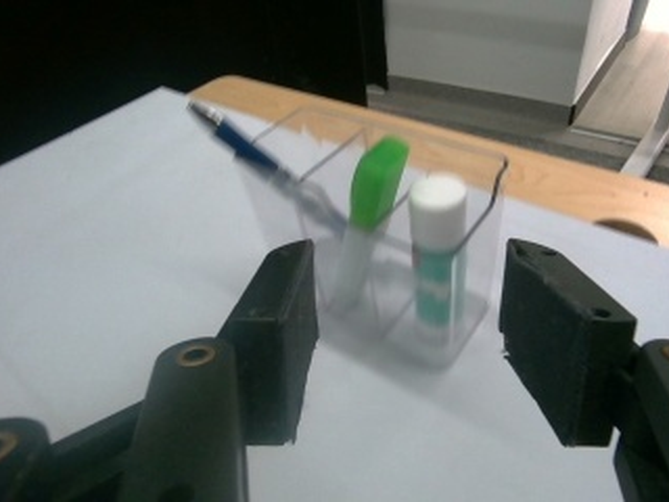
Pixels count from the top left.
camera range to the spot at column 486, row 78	1.67 m.
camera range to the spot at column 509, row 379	0.23 m.
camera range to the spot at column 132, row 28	1.20 m.
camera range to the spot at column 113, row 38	1.17 m.
